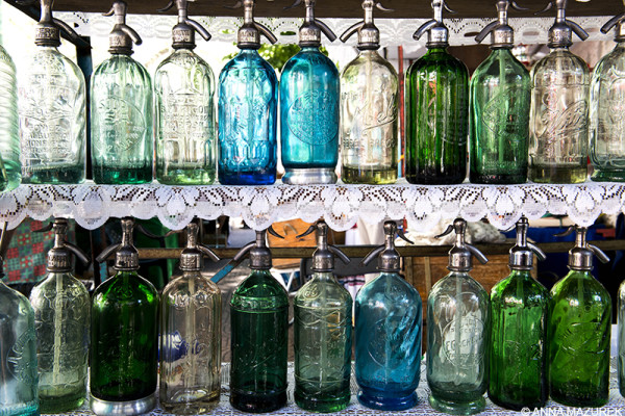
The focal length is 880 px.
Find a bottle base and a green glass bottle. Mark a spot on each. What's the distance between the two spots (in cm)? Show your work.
Bottle base: at (388, 401), depth ≈ 139.6 cm
Green glass bottle: at (520, 332), depth ≈ 139.6 cm
Difference across the image ≈ 23.8 cm
Depth difference = 139.6 - 139.6 = 0.0 cm
Straight-line distance = √(difference across the image² + depth difference²) = √(23.8² + 0.0²) = 23.8 cm
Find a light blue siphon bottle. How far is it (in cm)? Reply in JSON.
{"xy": [389, 333], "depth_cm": 140.2}
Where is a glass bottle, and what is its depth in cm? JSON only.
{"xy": [61, 327], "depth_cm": 138.1}
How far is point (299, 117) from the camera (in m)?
1.345
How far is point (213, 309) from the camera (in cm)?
139.6
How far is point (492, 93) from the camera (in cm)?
137.5
